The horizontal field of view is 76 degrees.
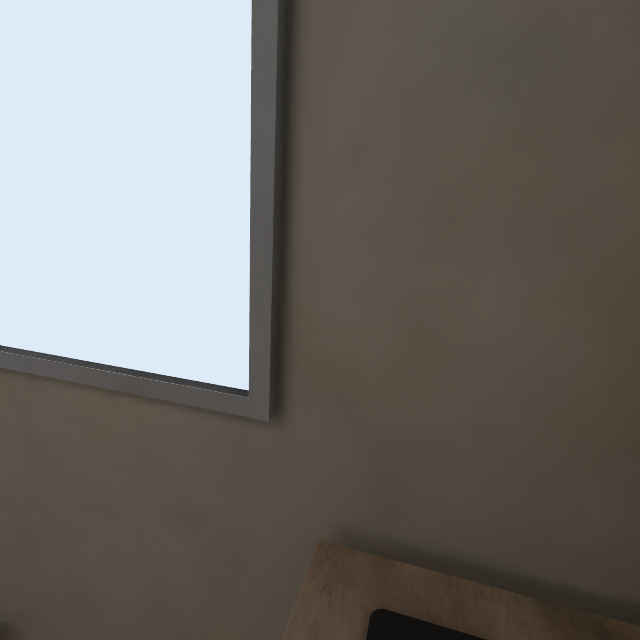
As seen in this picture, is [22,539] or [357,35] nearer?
[357,35]

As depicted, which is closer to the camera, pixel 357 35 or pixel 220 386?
pixel 357 35

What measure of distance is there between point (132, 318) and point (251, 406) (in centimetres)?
29.0

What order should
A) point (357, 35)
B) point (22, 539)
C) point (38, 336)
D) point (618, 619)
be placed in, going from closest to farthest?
point (357, 35)
point (618, 619)
point (38, 336)
point (22, 539)

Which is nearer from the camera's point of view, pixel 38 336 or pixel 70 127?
pixel 70 127

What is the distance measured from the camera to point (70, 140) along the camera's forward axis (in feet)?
2.381

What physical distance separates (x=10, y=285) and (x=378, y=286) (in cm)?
76.1

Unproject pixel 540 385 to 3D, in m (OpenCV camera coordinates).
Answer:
(0.332, 0.098, 0.617)

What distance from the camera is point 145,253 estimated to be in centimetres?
74.1

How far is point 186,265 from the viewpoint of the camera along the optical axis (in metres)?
0.724

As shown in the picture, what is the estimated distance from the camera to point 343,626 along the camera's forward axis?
0.584 meters

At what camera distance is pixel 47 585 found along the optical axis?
3.573 ft

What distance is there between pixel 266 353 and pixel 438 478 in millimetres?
363

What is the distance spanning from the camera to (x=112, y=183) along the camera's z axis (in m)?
0.724

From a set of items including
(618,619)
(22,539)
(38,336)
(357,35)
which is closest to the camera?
(357,35)

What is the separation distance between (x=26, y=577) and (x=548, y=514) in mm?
1299

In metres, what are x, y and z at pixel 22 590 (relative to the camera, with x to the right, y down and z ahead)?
(-0.817, 0.742, 1.127)

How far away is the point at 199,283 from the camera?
0.726 meters

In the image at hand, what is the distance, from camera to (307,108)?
0.611m

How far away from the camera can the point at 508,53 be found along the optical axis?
0.527 meters

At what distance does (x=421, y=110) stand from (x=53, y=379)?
89.6 centimetres

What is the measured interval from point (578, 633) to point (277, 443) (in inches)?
21.08

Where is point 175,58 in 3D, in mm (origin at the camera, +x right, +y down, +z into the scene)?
(-225, -406, 638)
